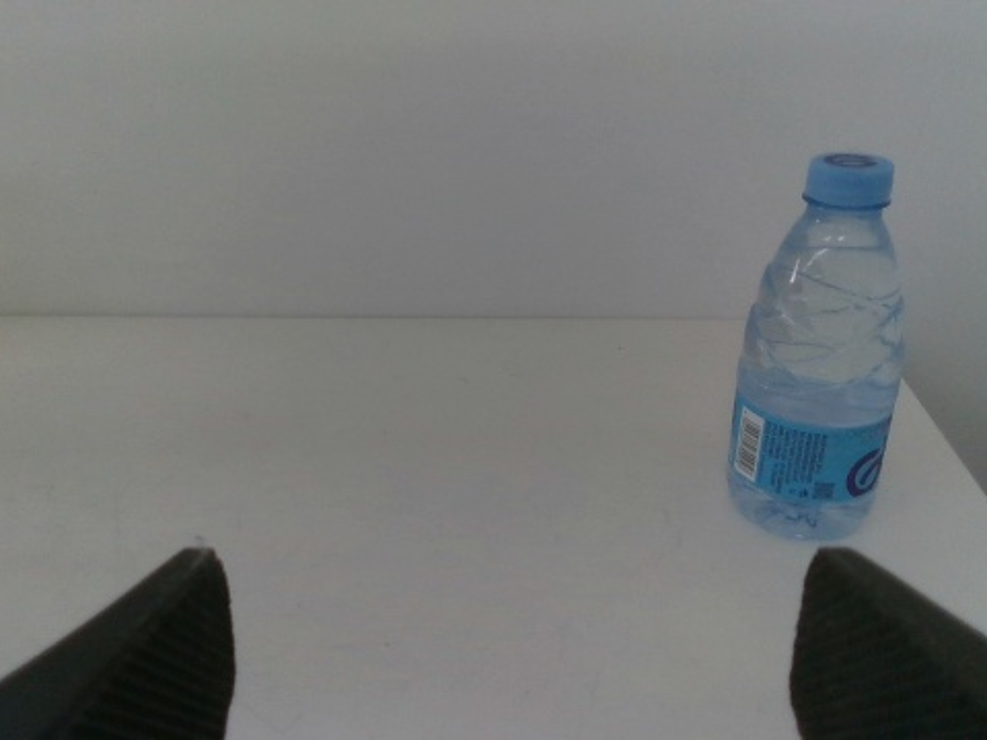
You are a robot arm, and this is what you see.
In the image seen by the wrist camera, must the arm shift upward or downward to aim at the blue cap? Up.
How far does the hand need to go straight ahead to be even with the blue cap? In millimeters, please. Approximately 254 millimetres.
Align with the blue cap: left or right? Right.
